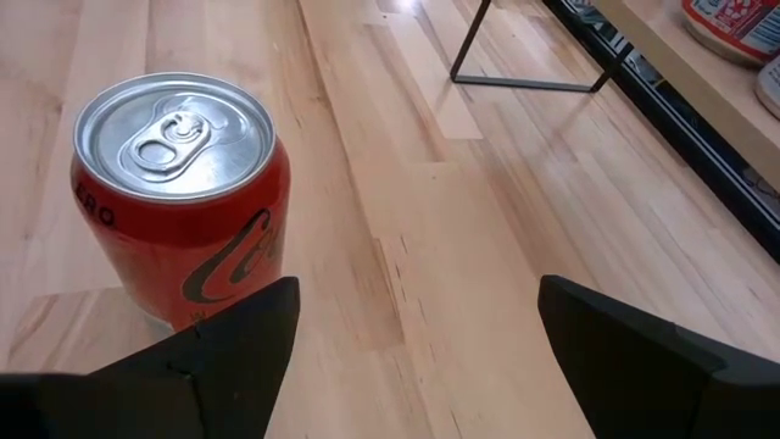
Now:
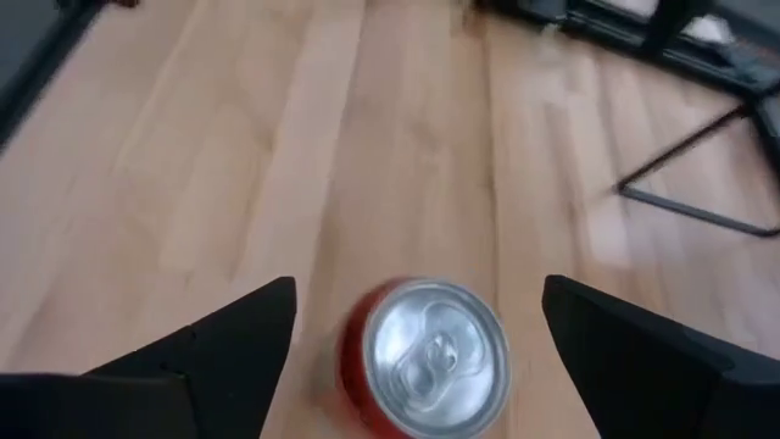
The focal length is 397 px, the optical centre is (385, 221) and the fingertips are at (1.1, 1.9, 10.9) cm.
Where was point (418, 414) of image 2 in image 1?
[163, 183]
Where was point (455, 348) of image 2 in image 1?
[201, 122]
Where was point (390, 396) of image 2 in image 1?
[120, 173]
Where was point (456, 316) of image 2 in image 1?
[201, 101]
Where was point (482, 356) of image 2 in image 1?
[241, 125]
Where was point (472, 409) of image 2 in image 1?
[239, 169]
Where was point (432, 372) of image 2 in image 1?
[171, 144]
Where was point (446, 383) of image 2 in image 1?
[196, 151]
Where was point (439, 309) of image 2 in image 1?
[178, 96]
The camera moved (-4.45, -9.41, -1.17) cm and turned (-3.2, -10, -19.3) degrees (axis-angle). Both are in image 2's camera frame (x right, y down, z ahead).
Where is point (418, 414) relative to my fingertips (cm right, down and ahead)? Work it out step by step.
Same point in image 1: (163, 183)
Lens distortion: small
Without the rotation = (163, 183) rotated by (3.2, 10, 19.3) degrees = (270, 108)
Disparity in y = 108 - 414 = -306 px
Pixels from centre = 108 - 221 = -113 px
Depth = (focal length * move down - pixels from centre * move ahead) / disparity = (397 * (-9.41) - (-113) * (-1.17)) / (-306) = (-3735.77 - 132.21) / (-306) = -3867.98 / (-306) = 12.6 cm
Right of the camera = (x - centre x) * depth / focal length = (418 - 385) * 12.6 / 397 = 1.0 cm
Down from the camera = (y - centre y) * depth / focal length = (414 - 221) * 12.6 / 397 = 6.1 cm
Offset = (right, down, depth) - fingertips = (1.0, 6.1, 12.6) - (1.1, 1.9, 10.9) = (-0.1, 4.2, 1.7) cm
Is that point where the fingertips would close? no
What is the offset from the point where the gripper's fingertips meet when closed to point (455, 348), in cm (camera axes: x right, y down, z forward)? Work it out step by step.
Same point in image 1: (201, 122)
Lens distortion: small
Without the rotation = (201, 122) rotated by (3.2, 10, 19.3) degrees = (320, 62)
Disparity in y = 62 - 348 = -286 px
Pixels from centre = 62 - 221 = -159 px
Depth = (focal length * move down - pixels from centre * move ahead) / disparity = (397 * (-9.41) - (-159) * (-1.17)) / (-286) = (-3735.77 - 186.03) / (-286) = -3921.8 / (-286) = 13.7 cm
Right of the camera = (x - centre x) * depth / focal length = (455 - 385) * 13.7 / 397 = 2.4 cm
Down from the camera = (y - centre y) * depth / focal length = (348 - 221) * 13.7 / 397 = 4.4 cm
Offset = (right, down, depth) - fingertips = (2.4, 4.4, 13.7) - (1.1, 1.9, 10.9) = (1.3, 2.5, 2.8) cm
Is that point where the fingertips would close? no
